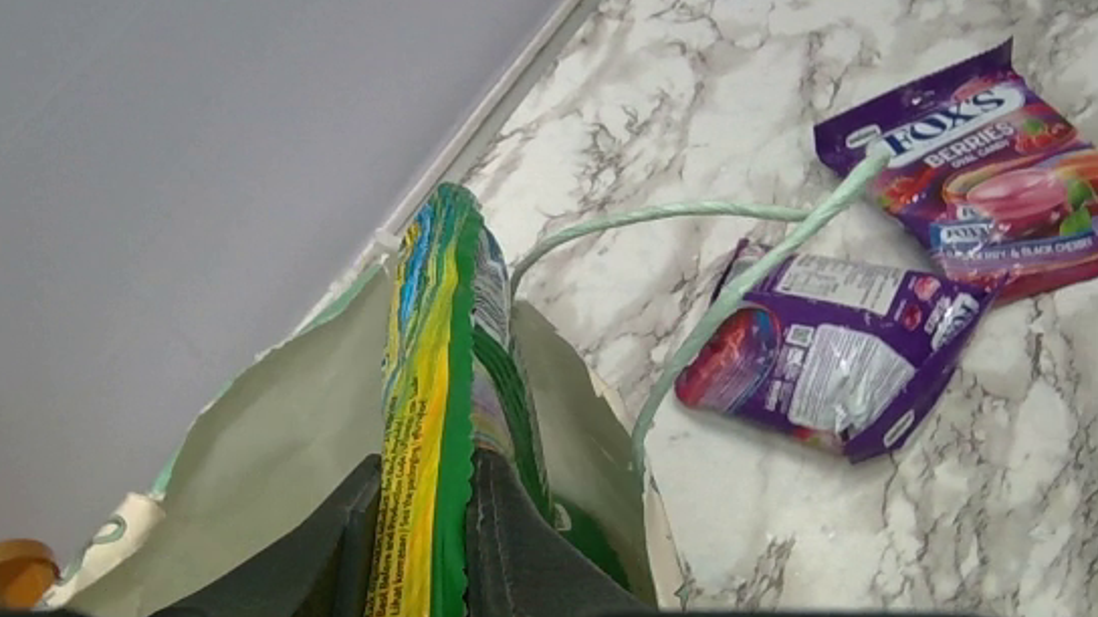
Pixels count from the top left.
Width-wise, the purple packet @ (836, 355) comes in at 114 mm.
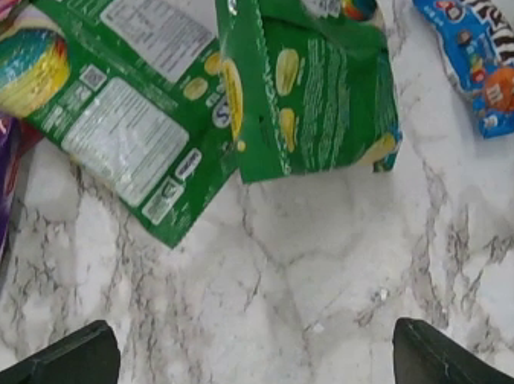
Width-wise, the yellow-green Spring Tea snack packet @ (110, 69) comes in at 159 mm.
